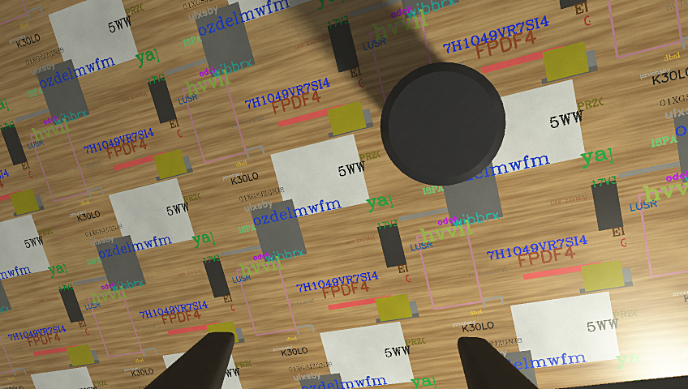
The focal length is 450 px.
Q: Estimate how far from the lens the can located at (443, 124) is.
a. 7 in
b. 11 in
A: a. 7 in
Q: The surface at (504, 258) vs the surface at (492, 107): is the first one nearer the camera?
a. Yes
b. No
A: b. No
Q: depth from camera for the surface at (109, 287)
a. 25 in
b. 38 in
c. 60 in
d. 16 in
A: d. 16 in
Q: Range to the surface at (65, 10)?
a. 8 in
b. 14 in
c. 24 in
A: b. 14 in
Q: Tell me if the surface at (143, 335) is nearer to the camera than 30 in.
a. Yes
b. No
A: a. Yes
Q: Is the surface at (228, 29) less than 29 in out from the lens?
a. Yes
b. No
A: a. Yes
